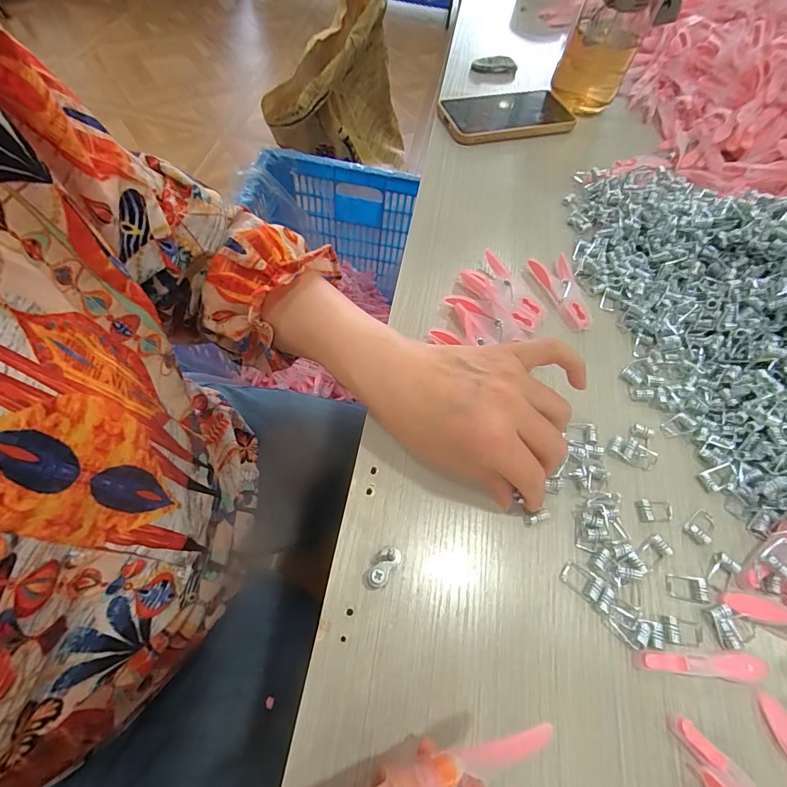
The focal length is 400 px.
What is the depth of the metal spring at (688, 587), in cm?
24.7
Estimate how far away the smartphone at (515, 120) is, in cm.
47.8
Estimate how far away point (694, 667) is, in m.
0.225
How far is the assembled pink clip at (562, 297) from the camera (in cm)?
34.7
